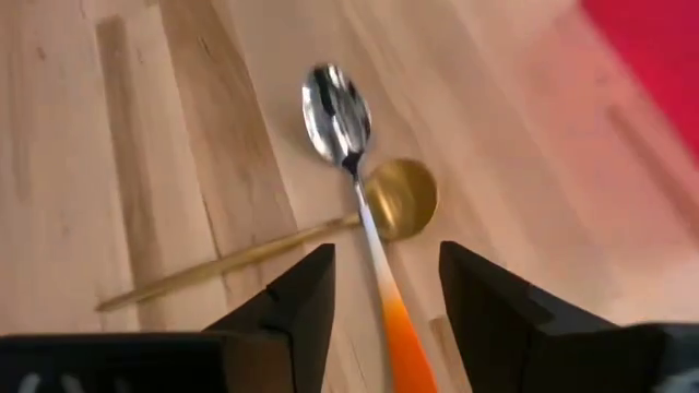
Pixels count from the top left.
The camera is separated from the orange handle near column 395, row 326 by 6.6 inches.
The range from the camera to the orange-handled spoon near column 348, row 120 is 7.3 inches.
In this image, the point at column 217, row 112 is behind the gold spoon near column 404, row 199 by roughly 1.1 inches.
The orange handle near column 395, row 326 and the orange-handled spoon near column 348, row 120 are 4.2 inches apart.
The depth of the point at column 180, row 222 is 7.4 inches.
Between the point at column 664, row 258 and the point at column 464, row 54, the more distant from the lens is the point at column 464, row 54.
